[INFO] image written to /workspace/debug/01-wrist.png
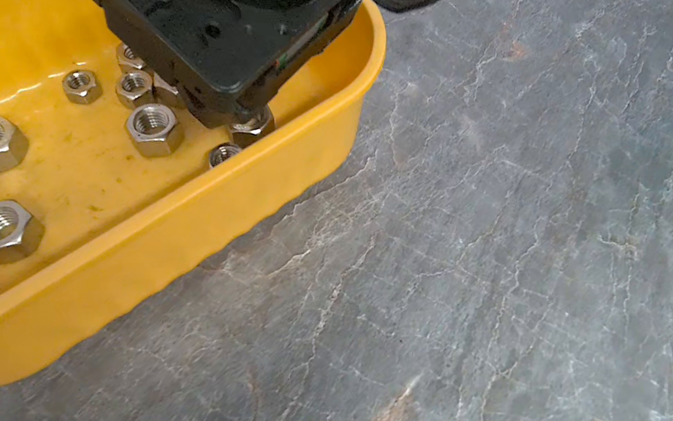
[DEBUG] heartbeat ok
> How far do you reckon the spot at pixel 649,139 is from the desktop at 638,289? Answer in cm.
About 10.3 cm.
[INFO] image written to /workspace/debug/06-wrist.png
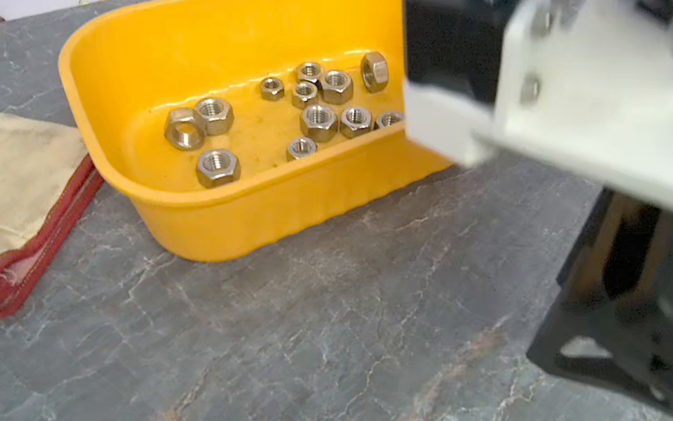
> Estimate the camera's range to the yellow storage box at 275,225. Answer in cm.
About 26.3 cm.
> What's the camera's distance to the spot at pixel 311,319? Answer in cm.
About 25.4 cm.
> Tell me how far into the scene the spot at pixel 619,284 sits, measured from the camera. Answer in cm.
About 11.0 cm.
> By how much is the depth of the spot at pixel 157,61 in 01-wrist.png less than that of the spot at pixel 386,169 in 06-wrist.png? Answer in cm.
12.1 cm.
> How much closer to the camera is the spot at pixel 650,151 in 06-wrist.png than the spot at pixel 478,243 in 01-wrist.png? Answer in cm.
14.5 cm.
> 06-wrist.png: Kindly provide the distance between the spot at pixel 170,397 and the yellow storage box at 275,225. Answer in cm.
About 9.8 cm.
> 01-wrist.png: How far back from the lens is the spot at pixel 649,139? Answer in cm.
About 28.4 cm.
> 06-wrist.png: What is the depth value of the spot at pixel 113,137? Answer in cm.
About 31.1 cm.
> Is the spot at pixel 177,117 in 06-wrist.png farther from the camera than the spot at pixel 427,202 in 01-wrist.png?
Yep.
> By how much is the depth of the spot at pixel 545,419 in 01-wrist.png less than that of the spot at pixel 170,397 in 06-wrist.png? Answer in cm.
3.1 cm.
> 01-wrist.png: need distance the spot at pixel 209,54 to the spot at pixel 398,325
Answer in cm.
About 13.4 cm.
